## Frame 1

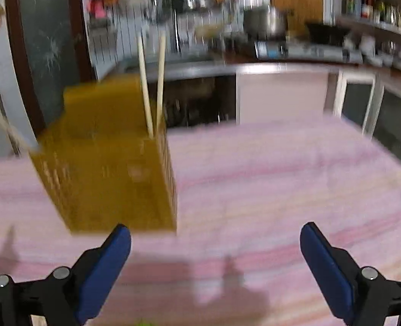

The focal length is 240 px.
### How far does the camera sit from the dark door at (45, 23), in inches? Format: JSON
{"estimate_in": 43.2}

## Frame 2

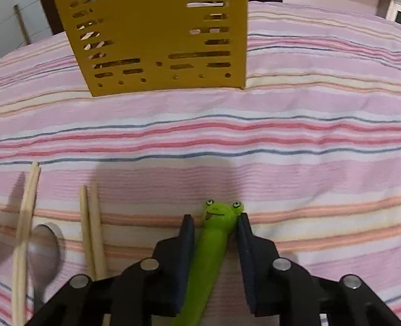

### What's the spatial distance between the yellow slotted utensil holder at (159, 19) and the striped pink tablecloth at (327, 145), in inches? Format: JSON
{"estimate_in": 5.9}

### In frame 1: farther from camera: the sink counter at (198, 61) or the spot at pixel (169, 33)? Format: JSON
{"estimate": "spot at pixel (169, 33)"}

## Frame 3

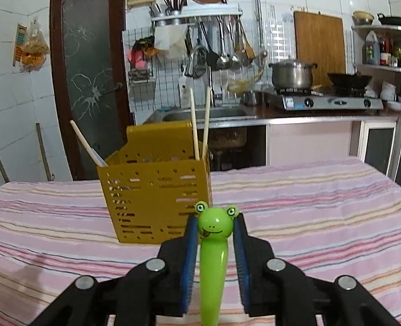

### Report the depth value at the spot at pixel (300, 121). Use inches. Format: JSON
{"estimate_in": 41.4}

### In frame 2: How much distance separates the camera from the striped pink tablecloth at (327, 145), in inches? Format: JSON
{"estimate_in": 5.7}

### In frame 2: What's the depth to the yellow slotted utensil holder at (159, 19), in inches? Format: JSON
{"estimate_in": 5.8}

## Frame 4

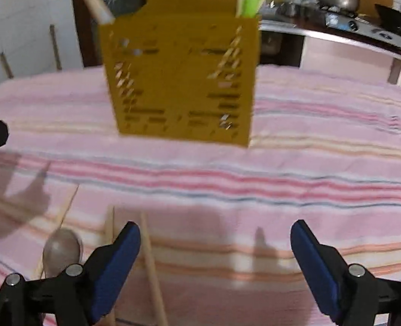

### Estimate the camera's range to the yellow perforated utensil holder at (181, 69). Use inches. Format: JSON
{"estimate_in": 7.8}

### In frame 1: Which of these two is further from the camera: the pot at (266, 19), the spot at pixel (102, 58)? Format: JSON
{"estimate": "spot at pixel (102, 58)"}

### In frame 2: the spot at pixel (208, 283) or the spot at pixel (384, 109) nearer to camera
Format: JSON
{"estimate": "spot at pixel (208, 283)"}

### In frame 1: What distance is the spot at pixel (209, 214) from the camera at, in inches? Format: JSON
{"estimate_in": 11.6}

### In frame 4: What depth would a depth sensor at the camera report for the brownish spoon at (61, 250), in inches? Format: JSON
{"estimate_in": 5.7}

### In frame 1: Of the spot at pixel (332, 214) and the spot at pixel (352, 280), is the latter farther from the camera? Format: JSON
{"estimate": false}

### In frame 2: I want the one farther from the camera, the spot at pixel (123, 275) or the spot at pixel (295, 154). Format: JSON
{"estimate": "spot at pixel (295, 154)"}

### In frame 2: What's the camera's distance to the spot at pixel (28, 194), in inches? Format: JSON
{"estimate_in": 5.8}

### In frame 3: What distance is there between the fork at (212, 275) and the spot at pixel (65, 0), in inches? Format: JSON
{"estimate_in": 79.9}

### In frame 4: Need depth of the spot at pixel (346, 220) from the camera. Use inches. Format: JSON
{"estimate_in": 6.2}

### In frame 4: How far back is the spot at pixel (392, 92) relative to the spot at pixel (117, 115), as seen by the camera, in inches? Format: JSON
{"estimate_in": 3.2}

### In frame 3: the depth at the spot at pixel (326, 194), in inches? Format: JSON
{"estimate_in": 15.5}

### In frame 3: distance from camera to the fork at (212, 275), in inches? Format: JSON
{"estimate_in": 4.2}

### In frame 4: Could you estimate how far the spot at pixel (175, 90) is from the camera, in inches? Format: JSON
{"estimate_in": 8.4}

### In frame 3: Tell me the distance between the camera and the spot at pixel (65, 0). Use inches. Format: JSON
{"estimate_in": 49.5}

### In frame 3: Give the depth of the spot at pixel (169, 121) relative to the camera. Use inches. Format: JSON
{"estimate_in": 46.8}

